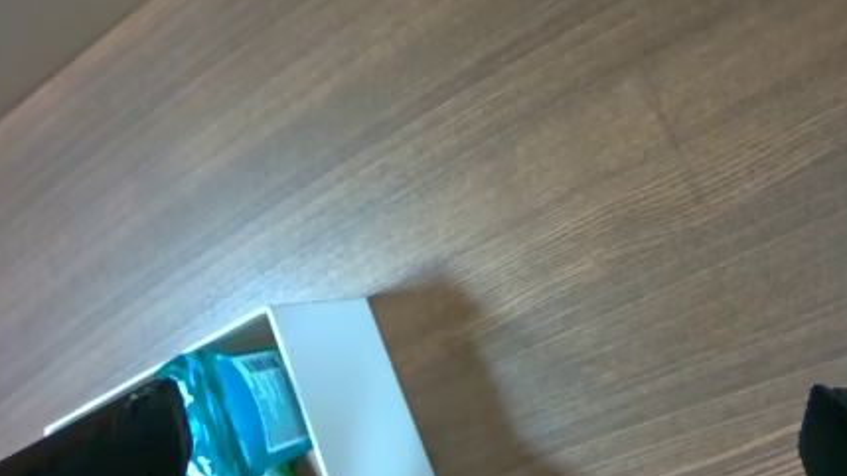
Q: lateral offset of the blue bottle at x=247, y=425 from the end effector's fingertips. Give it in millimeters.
Maybe 142mm left.
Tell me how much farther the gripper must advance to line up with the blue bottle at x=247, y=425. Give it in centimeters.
About 18.2cm.
